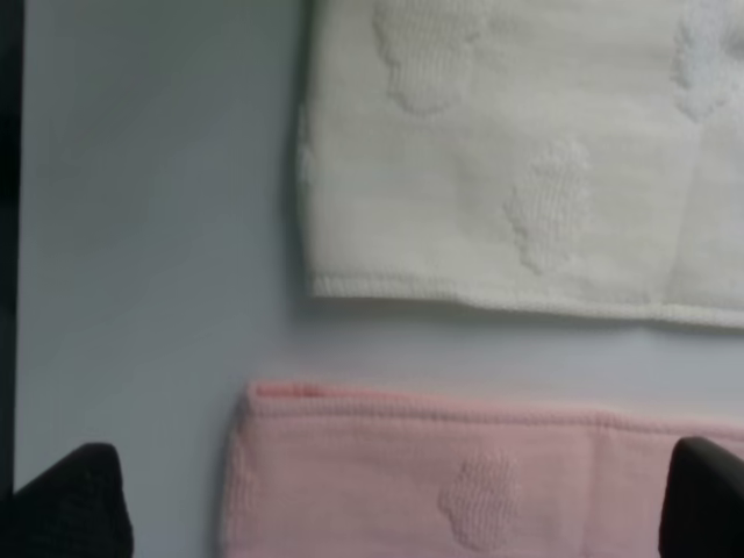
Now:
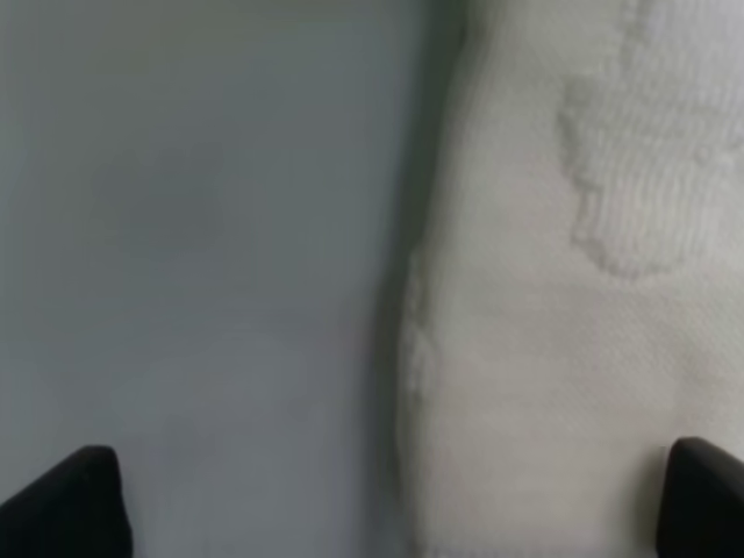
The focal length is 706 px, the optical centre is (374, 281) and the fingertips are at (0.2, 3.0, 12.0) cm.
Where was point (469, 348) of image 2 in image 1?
[334, 154]
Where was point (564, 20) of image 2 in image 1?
out of view
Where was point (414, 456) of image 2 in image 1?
[306, 219]
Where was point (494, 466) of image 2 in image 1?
[353, 224]
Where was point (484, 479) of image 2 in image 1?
[347, 231]
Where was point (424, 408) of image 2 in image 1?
[311, 190]
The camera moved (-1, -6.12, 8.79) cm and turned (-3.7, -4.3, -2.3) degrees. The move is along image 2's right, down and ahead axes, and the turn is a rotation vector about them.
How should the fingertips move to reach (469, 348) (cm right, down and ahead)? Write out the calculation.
In image 1: (334, 154)
Lens distortion: small
Corrected for the turn = (334, 154) rotated by (3.7, 4.3, 2.3) degrees = (393, 106)
Shift in y = 106 − 348 = -242 px
Pixels from centre = 106 − 281 = -175 px
Depth = (focal length × move down − pixels from centre × move ahead) ÷ shift = (706 × (-6.12) − (-175) × 8.79) ÷ (-242) = (-4320.72 − (-1538.25)) ÷ (-242) = -2782.47 ÷ (-242) = 11.5 cm
Right of the camera = (x − centre x) × depth ÷ focal length = (469 − 374) × 11.5 ÷ 706 = 1.5 cm
Down from the camera = (y − centre y) × depth ÷ focal length = (348 − 281) × 11.5 ÷ 706 = 1.1 cm
From the fingertips = (right, down, depth) − fingertips = (1.5, 1.1, 11.5) − (0.2, 3.0, 12.0) = (1.3, -1.9, -0.5) cm
Between the fingers? no
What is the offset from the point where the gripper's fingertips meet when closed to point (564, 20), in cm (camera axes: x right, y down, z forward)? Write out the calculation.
In image 1: out of view, so can't triangulate
Depth by eye ≈ 10.6 cm
Right of the camera = (x − centre x) × depth ÷ focal length = (564 − 374) × 10.6 ÷ 706 = 2.9 cm
Down from the camera = (y − centre y) × depth ÷ focal length = (20 − 281) × 10.6 ÷ 706 = -3.9 cm
From the fingertips = (right, down, depth) − fingertips = (2.9, -3.9, 10.6) − (0.2, 3.0, 12.0) = (2.7, -6.9, -1.4) cm
Between the fingers? no
